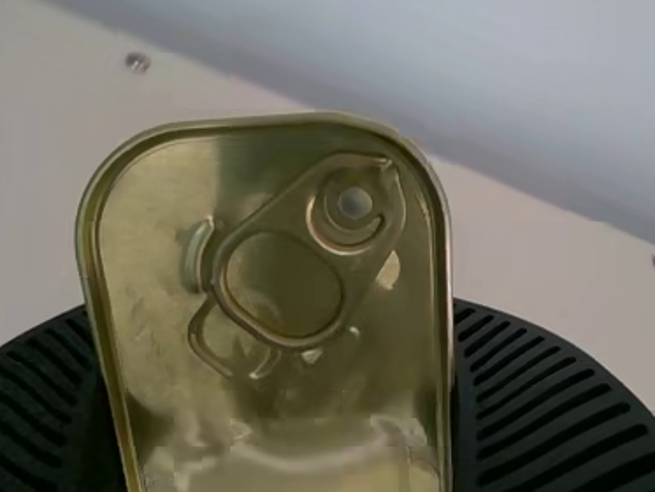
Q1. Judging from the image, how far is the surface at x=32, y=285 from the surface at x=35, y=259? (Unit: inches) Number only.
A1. 0.6

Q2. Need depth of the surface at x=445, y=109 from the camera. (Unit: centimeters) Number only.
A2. 51.8

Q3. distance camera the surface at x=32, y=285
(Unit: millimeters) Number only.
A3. 325

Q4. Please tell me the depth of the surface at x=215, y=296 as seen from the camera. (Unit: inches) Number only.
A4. 3.9

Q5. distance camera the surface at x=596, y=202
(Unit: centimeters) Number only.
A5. 59.1

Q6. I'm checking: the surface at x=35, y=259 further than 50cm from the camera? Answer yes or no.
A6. No.

